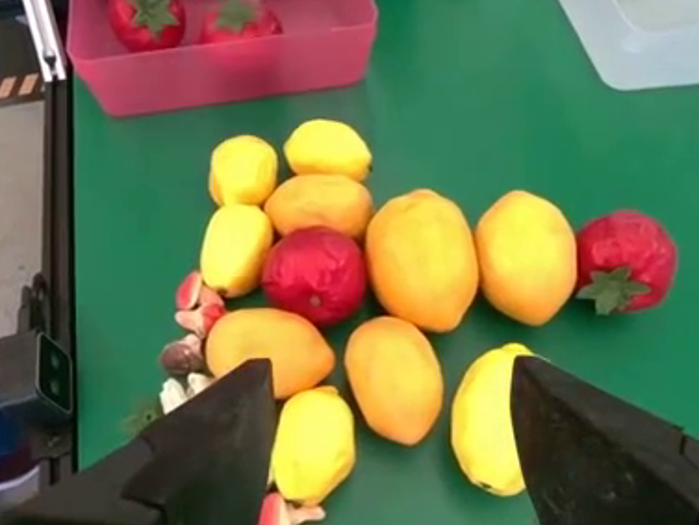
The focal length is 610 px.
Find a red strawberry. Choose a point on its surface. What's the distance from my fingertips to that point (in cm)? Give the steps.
Where the fingertips would meet: pixel (398, 386), depth ≈ 10.9 cm
Red strawberry: pixel (625, 243), depth ≈ 40.8 cm
Ahead = object depth − fingertip depth = 40.8 − 10.9 = 29.9 cm
Right of the fingertips ≈ 18.2 cm
Down from the fingertips ≈ -4.5 cm
Distance = √(ahead² + right² + down²) = √(29.9² + 18.2² + (-4.5)²) = 35.3 cm
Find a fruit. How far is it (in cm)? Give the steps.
Location: (423, 264)
Edge pixels: (410, 193), (434, 330)
Size in the image = √((434 − 410)² + (330 − 193)²) = 139 px
Actual size ≈ 9.3 cm
Depth = focal length × actual size / size in the image = 610 × 9.3 / 139 = 40.8 cm
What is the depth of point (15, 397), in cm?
34.9
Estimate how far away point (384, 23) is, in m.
0.618
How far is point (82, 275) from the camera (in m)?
0.457
